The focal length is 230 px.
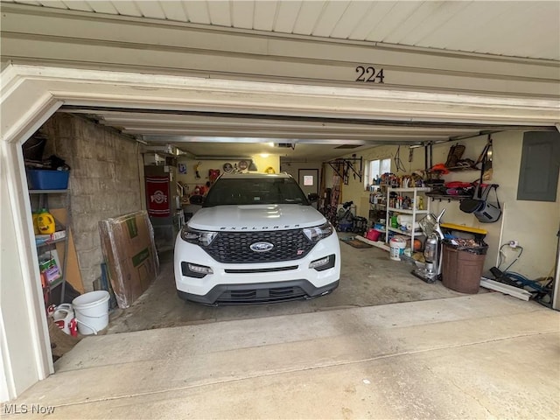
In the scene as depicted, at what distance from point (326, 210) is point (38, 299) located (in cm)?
852

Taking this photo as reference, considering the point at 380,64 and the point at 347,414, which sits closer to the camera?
the point at 347,414

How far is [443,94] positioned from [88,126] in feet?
11.6

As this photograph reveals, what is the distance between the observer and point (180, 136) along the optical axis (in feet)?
11.4

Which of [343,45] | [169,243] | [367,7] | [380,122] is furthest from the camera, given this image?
[169,243]

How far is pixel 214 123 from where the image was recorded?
283cm

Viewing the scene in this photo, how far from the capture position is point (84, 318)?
2.17 m

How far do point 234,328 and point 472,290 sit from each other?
118 inches

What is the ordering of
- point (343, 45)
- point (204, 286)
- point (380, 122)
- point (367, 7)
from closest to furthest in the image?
1. point (367, 7)
2. point (343, 45)
3. point (204, 286)
4. point (380, 122)

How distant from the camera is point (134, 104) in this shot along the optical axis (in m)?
1.58

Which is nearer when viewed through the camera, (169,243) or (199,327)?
(199,327)

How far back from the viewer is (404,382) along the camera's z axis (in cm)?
152

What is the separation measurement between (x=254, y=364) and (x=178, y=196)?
5.44 metres

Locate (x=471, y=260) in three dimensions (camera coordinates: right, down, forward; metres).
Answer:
(2.43, 0.64, 2.93)

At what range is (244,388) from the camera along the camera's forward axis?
148 centimetres

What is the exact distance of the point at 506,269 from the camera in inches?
129

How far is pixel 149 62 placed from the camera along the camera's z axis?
1.38 meters

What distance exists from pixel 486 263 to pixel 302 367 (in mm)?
3548

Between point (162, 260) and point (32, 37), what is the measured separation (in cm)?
377

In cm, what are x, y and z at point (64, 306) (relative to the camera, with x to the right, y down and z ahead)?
(-205, 92, 220)

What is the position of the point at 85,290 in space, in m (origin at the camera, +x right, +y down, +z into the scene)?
(-2.11, 0.88, 2.50)

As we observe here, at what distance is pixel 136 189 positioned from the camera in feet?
12.6

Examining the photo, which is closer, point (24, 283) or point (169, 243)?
point (24, 283)
